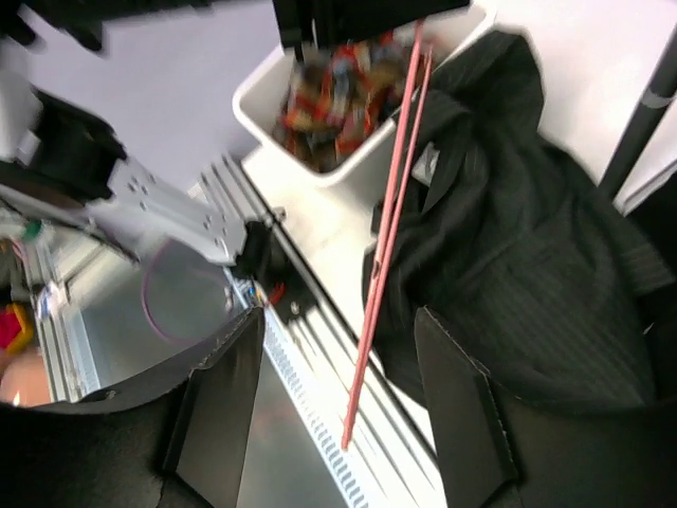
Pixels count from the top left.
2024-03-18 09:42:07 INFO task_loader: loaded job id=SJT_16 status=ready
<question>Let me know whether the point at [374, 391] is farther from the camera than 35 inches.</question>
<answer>no</answer>
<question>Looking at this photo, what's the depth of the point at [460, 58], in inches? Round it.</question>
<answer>Its depth is about 21 inches.</answer>
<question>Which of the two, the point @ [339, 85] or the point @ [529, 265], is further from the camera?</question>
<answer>That would be the point @ [339, 85].</answer>
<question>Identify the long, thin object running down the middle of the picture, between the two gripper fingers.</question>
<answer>It is a long, thin pinkish-red strip that looks like a stick or strap.</answer>
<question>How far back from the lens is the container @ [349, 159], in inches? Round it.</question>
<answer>Roughly 23 inches.</answer>
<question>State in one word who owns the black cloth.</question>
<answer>Unknown</answer>
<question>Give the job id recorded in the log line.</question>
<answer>The job id is SJT_16.</answer>
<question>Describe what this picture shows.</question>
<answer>A gripper's dark fingers are in front of a pinkish-red strip, a crumpled black cloth, a white bin of colourful wrapped items and some metal rails on a pale surface.</answer>
